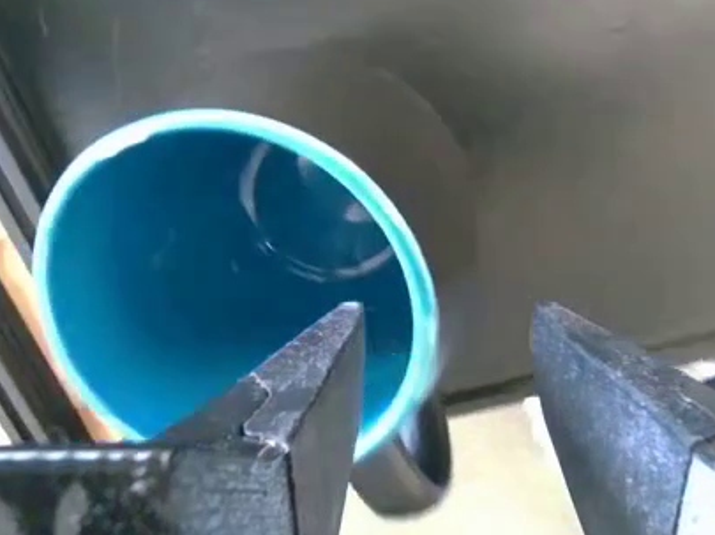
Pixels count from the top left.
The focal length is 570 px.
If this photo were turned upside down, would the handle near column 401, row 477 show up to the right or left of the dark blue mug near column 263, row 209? Left
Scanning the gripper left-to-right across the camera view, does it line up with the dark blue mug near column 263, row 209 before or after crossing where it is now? Before
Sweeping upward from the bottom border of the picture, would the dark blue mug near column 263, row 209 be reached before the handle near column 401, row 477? No
